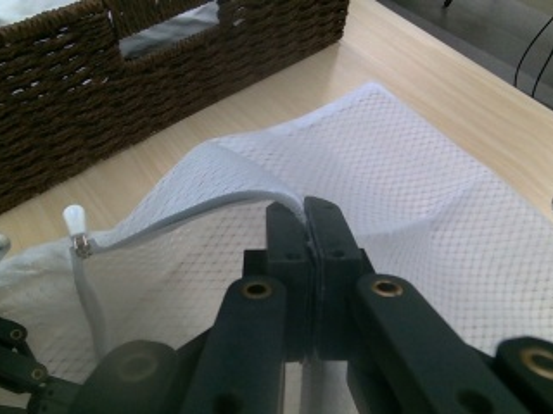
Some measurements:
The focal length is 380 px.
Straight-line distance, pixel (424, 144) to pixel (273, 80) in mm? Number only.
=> 150
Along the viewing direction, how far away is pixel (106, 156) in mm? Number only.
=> 298
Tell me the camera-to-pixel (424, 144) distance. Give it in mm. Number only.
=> 319
